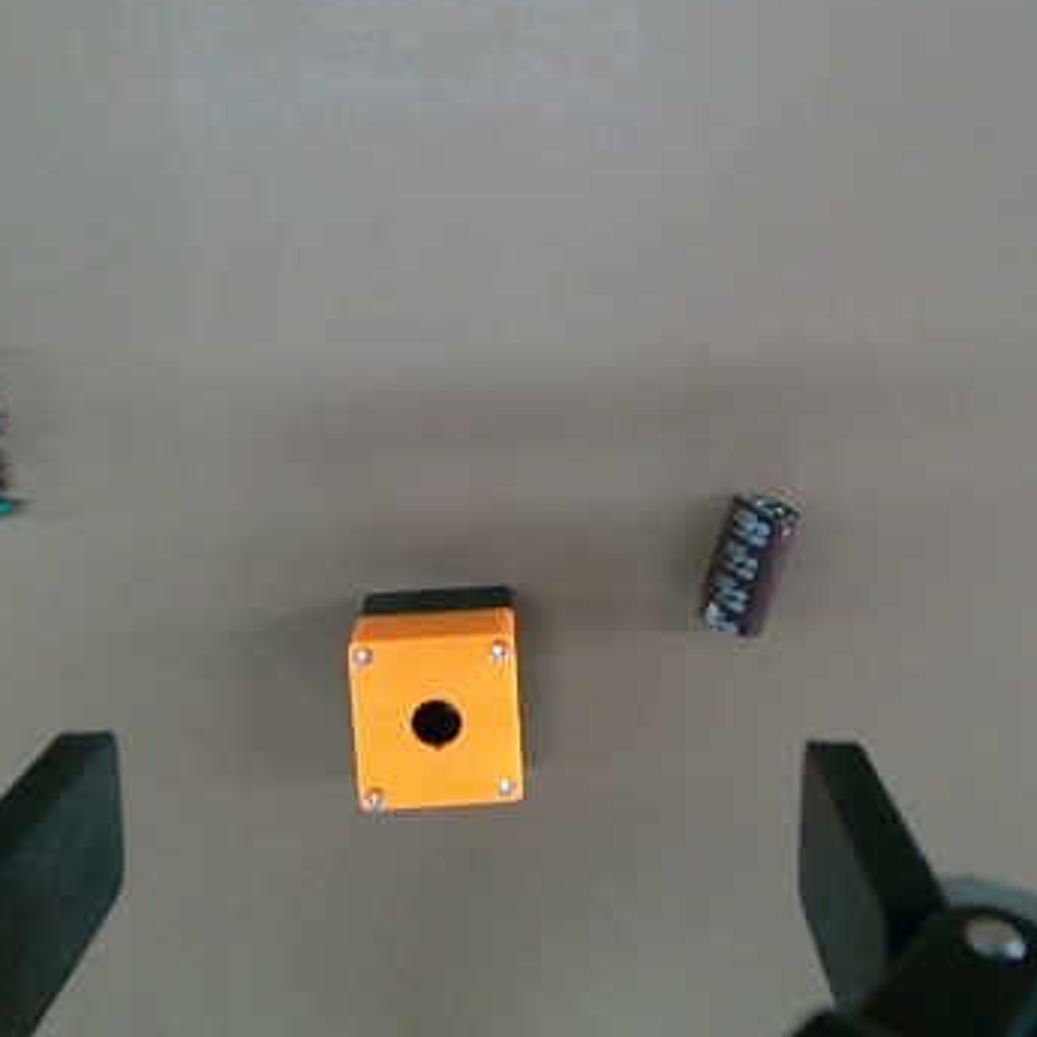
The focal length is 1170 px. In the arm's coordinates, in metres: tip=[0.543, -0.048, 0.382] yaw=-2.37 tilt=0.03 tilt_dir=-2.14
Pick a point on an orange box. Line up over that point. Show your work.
Orange box: pixel (431, 707)
Where the gripper would land: (491, 386)
Gap right in the image ≈ -0.029 m
Gap up in the image ≈ -0.138 m
Image right, in the arm's axes = (cos(yaw), sin(yaw)) = (cos(-2.37), sin(-2.37)) = (-0.717, -0.697)
Image up, in the arm's axes = (-sin(yaw), cos(yaw)) = (0.697, -0.717)
Move = gap right · image right + gap up · image up = -0.029 · (-0.717, -0.697) + (-0.138) · (0.697, -0.717) = (-0.075, 0.119) m
Goal = tip + move = (0.543, -0.048) + (-0.075, 0.119) = (0.468, 0.071) m
Distance to move = √((-0.075)² + 0.119²) = 0.141 m
Already lined up (within 0.02 m)? 0.141 ≥ 0.02, so no
